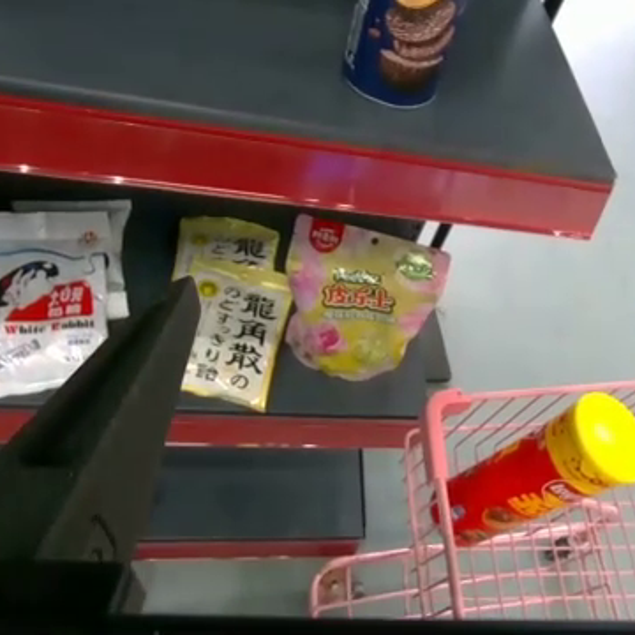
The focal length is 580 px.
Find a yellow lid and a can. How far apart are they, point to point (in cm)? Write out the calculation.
Yellow lid: at (609, 429), depth ≈ 41.9 cm
Can: at (581, 457), depth ≈ 40.9 cm
Offset in the image plane ≈ 3.0 cm
Depth offset = 41.9 - 40.9 = 1.0 cm
Distance = √(offset in the image plane² + depth offset²) = √(3.0² + 1.0²) = 3.2 cm
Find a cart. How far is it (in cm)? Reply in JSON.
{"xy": [597, 579], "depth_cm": 114.5}
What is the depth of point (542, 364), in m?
1.536
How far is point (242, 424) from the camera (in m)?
0.686
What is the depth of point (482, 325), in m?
1.552
